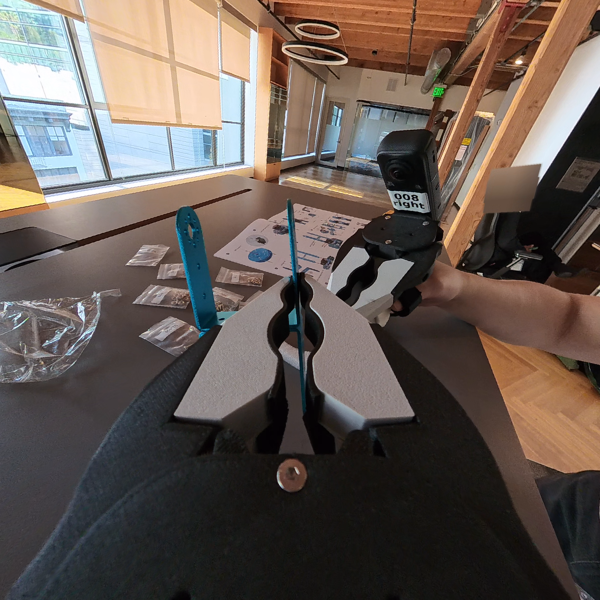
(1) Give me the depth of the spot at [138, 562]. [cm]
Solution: Around 4.0 centimetres.
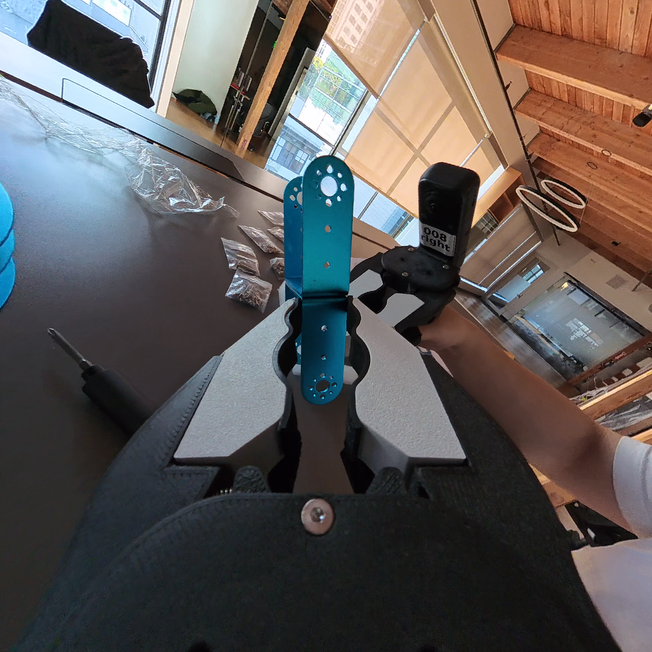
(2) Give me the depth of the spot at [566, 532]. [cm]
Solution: Around 215.5 centimetres.
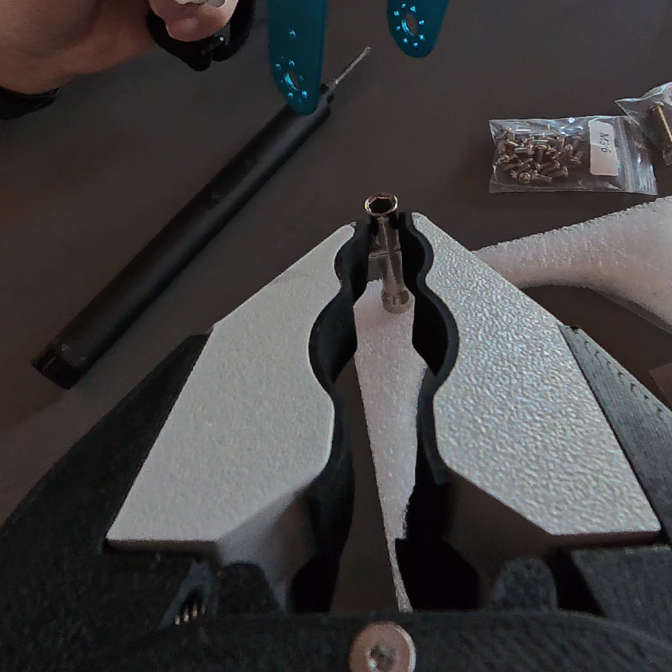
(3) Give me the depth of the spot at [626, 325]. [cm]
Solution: Around 17.1 centimetres.
